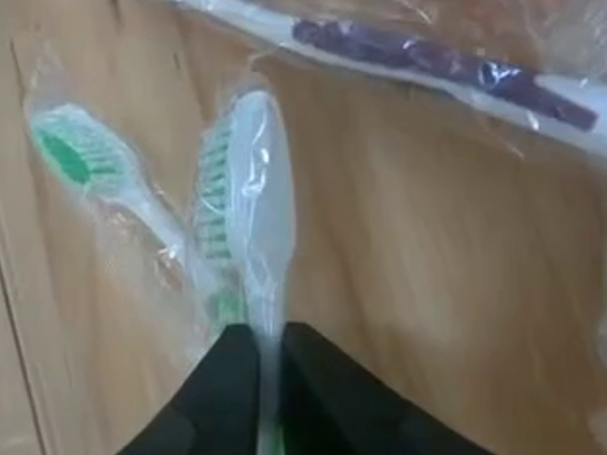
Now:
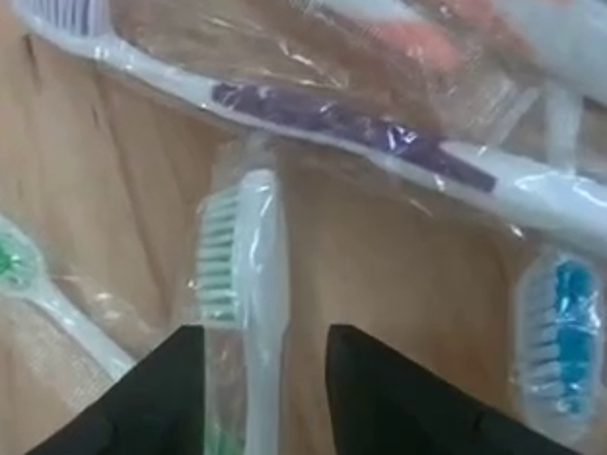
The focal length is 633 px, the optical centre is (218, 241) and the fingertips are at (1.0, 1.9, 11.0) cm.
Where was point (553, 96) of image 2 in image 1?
out of view
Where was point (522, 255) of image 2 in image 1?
out of view
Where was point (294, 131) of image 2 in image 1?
[376, 68]
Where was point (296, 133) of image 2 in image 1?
[378, 70]
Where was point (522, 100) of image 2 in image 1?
out of view
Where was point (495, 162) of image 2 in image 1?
[597, 96]
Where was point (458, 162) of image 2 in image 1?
[554, 97]
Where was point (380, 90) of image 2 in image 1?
[472, 22]
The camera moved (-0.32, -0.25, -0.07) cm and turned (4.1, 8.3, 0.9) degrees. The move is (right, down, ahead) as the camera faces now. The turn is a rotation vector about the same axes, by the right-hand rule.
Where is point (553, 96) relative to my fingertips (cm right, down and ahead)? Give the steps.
Same point in image 1: out of view, so can't triangulate
Depth ≈ 11.2 cm
Right of the camera = (x - centre x) * depth / focal length = (553 - 218) * 11.2 / 633 = 5.9 cm
Down from the camera = (y - centre y) * depth / focal length = (96 - 241) * 11.2 / 633 = -2.6 cm
From the fingertips = (right, down, depth) - fingertips = (5.9, -2.6, 11.2) - (1.0, 1.9, 11.0) = (4.9, -4.5, 0.2) cm
Between the fingers? no
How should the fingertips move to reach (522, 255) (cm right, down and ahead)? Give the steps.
Same point in image 1: out of view, so can't triangulate
Depth ≈ 11.0 cm
Right of the camera = (x - centre x) * depth / focal length = (522 - 218) * 11.0 / 633 = 5.3 cm
Down from the camera = (y - centre y) * depth / focal length = (255 - 241) * 11.0 / 633 = 0.2 cm
From the fingertips = (right, down, depth) - fingertips = (5.3, 0.2, 11.0) - (1.0, 1.9, 11.0) = (4.3, -1.7, 0.0) cm
Between the fingers? maybe
